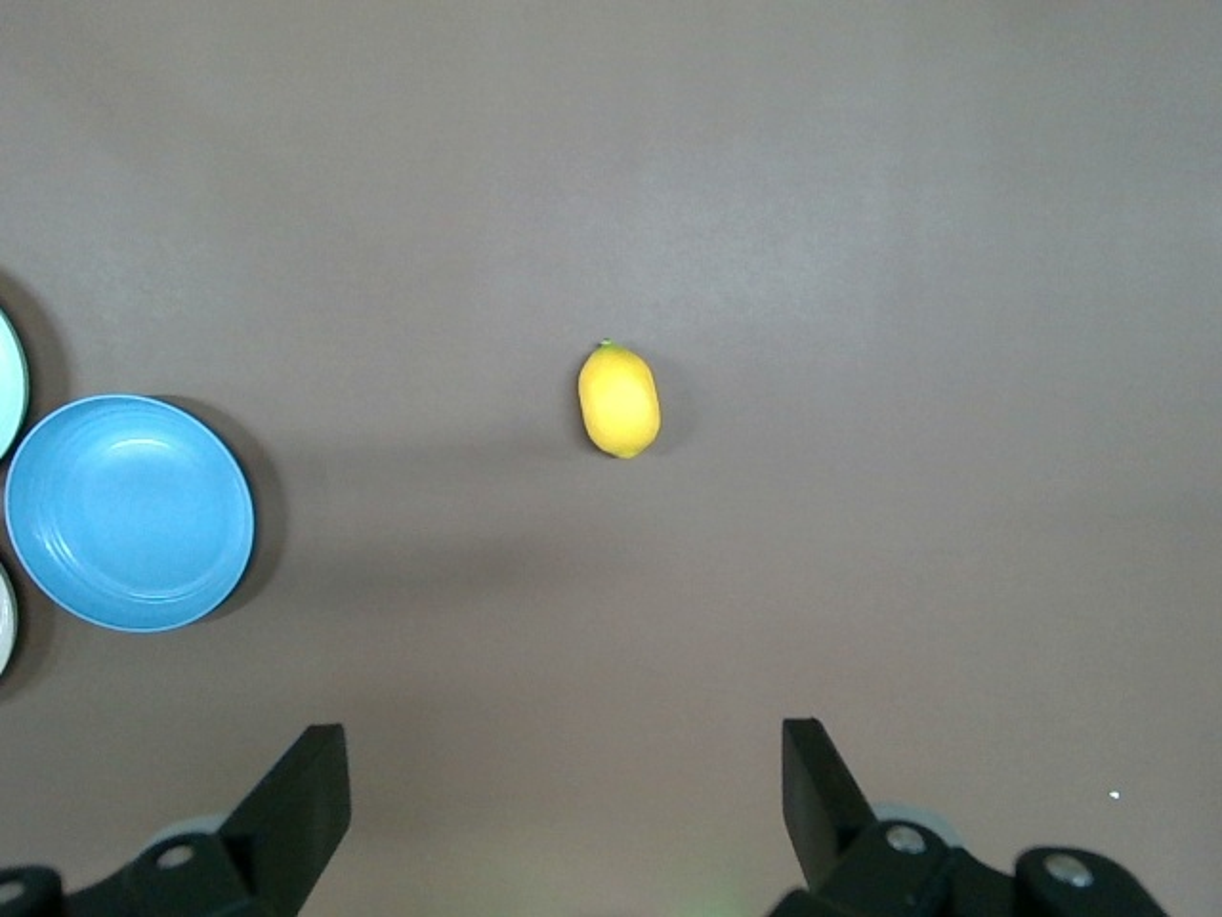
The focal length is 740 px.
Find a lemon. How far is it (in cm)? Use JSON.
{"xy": [617, 390], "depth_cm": 55.5}
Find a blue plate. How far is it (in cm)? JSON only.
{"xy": [128, 511], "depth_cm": 61.3}
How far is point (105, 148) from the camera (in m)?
0.57
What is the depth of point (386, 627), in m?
0.64
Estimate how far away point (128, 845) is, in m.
0.68
